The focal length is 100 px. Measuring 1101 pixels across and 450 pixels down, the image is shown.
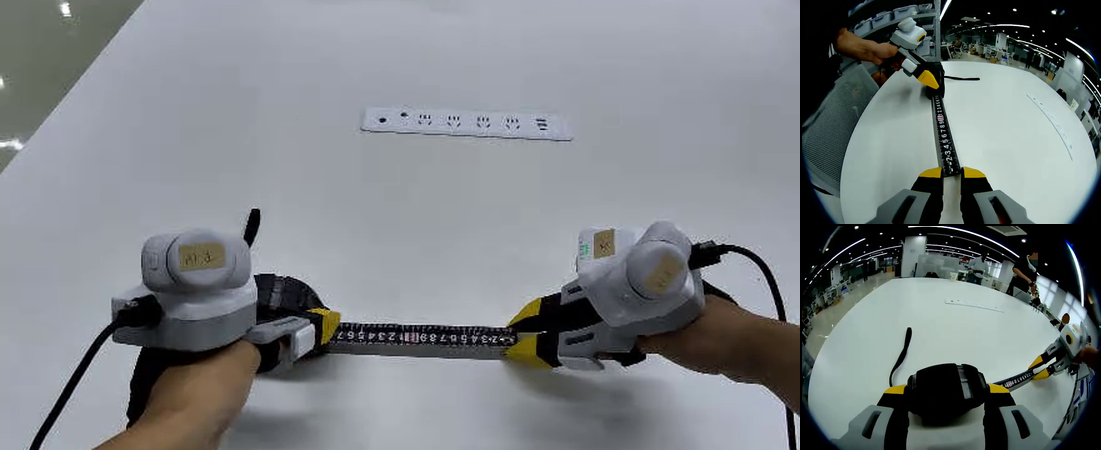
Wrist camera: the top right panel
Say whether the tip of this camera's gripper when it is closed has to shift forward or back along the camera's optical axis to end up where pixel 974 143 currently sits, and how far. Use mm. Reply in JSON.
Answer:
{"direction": "forward", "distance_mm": 37}

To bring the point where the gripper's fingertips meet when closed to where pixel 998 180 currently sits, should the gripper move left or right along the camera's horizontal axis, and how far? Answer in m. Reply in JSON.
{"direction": "right", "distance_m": 0.064}

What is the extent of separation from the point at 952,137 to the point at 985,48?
206.43 inches

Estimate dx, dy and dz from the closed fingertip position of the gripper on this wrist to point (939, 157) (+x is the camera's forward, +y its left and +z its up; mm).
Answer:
(11, 23, 5)

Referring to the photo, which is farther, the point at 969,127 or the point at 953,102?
the point at 953,102

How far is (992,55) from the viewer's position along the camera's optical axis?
3.64 meters

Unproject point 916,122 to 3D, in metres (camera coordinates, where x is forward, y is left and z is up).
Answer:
(0.193, 0.074, -0.007)

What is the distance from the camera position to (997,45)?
150.84 inches

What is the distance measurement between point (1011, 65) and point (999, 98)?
460.9 centimetres

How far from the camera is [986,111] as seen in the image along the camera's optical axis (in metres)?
0.22

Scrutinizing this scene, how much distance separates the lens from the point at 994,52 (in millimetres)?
3536

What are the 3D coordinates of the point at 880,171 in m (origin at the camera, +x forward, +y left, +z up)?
(0.114, 0.119, -0.087)

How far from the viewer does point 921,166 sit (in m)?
0.13

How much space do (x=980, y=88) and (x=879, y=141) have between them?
0.31m

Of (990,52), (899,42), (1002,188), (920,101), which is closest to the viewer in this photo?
(1002,188)

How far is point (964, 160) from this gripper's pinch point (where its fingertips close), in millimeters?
20

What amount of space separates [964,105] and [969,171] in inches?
6.46

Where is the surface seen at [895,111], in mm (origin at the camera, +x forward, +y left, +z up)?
(216, 143, 17)

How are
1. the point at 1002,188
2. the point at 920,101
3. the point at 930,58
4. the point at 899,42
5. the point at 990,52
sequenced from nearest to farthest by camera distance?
1. the point at 1002,188
2. the point at 899,42
3. the point at 920,101
4. the point at 930,58
5. the point at 990,52

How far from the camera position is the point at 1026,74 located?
21.50 inches

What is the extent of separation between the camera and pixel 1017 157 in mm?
138

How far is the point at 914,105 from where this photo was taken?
0.23 metres

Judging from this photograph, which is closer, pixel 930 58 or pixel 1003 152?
pixel 1003 152

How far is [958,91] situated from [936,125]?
0.483 feet

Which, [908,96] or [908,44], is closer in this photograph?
[908,44]

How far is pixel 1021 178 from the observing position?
110 mm
